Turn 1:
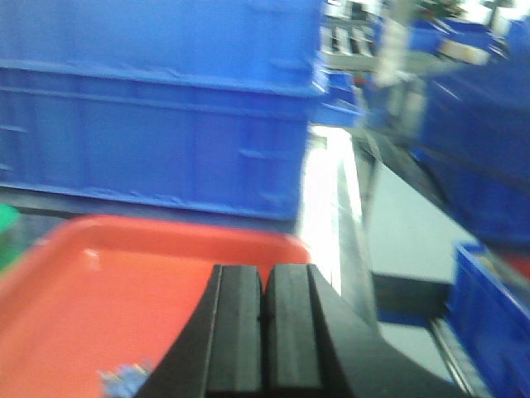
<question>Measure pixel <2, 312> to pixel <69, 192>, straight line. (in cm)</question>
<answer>23.2 centimeters</answer>
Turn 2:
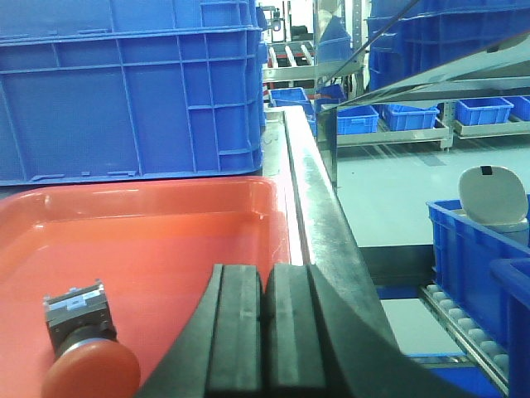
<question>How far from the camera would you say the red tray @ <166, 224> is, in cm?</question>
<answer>37.2 centimeters</answer>
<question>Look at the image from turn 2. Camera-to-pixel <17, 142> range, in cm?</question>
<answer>47.3 centimeters</answer>
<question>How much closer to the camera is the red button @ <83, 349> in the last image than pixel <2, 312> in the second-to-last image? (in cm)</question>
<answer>14.6 centimeters</answer>
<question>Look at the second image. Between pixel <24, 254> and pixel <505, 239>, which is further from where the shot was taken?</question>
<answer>pixel <505, 239></answer>
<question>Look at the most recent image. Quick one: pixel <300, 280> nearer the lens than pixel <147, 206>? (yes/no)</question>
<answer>yes</answer>
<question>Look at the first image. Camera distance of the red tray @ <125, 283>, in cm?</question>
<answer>38.5 centimeters</answer>
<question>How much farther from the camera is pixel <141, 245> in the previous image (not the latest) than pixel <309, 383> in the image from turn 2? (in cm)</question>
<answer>35.4 centimeters</answer>
